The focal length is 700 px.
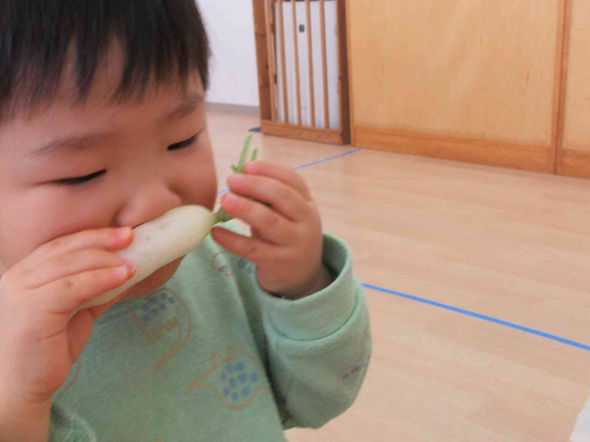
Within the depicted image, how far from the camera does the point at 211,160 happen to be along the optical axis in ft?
1.81

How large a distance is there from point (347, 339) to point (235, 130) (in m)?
3.65

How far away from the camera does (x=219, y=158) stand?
3.49 metres

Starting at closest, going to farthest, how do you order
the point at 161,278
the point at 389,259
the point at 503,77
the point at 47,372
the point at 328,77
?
the point at 47,372
the point at 161,278
the point at 389,259
the point at 503,77
the point at 328,77

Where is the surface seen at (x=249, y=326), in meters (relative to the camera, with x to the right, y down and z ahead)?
(-0.04, 0.10, 0.67)

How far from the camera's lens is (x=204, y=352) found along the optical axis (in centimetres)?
62

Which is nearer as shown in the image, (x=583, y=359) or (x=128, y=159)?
(x=128, y=159)

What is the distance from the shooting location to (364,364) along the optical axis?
0.66 metres

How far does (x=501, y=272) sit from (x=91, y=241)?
1721mm

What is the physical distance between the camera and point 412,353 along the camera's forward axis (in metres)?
1.65

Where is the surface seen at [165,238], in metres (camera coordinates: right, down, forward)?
(-0.09, 0.01, 0.49)

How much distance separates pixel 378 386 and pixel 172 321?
0.99 meters

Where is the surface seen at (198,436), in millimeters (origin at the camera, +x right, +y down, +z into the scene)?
(-83, 184, 592)

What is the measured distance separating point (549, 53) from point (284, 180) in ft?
8.19

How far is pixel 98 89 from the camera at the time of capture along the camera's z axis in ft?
1.53

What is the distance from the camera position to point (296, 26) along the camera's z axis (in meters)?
3.76

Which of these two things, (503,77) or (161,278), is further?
(503,77)

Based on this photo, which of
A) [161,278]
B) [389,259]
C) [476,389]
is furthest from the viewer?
[389,259]

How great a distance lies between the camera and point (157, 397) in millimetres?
589

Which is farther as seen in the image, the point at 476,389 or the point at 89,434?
the point at 476,389

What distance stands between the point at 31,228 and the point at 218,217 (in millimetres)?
140

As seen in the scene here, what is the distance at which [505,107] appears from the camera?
2.97 m

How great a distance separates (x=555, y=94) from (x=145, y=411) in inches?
102
